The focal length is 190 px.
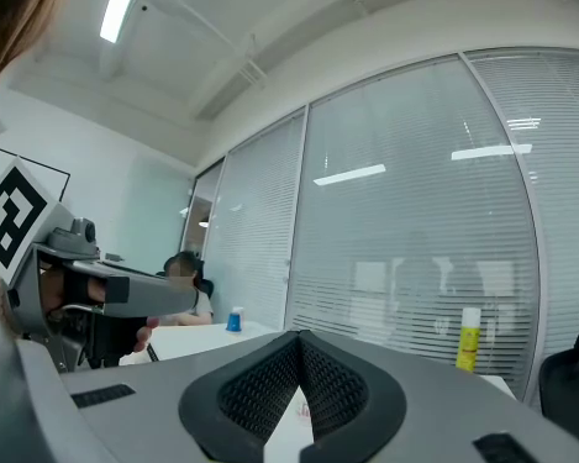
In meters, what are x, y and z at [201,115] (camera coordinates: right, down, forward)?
(-1.472, -1.913, 2.701)

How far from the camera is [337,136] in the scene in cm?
99.5

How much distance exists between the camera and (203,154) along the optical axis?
2528mm

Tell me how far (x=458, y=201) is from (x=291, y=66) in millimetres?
2072

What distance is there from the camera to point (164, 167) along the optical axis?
89.76 inches

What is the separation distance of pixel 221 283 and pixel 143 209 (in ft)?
5.302

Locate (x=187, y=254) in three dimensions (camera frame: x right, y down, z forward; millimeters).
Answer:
(-679, 151, 1162)

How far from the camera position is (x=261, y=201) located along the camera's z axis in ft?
4.276

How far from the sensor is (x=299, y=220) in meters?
1.027

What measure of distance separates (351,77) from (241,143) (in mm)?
1174

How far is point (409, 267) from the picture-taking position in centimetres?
60.5

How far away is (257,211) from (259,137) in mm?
770

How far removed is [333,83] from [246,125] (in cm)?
104.0

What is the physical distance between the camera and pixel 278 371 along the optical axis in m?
0.075

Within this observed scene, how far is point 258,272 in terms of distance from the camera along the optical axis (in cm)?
114.0

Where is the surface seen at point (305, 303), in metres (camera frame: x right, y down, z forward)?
(0.076, 0.351, 0.873)

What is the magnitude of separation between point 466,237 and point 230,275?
1.385 m

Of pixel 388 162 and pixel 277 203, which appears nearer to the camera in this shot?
pixel 388 162

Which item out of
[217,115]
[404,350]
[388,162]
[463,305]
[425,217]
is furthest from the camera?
[217,115]

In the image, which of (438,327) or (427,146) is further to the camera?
(427,146)

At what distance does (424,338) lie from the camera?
0.497m

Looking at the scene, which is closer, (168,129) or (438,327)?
(438,327)

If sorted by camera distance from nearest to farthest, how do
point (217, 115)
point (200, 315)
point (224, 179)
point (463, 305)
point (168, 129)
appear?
1. point (463, 305)
2. point (200, 315)
3. point (224, 179)
4. point (168, 129)
5. point (217, 115)
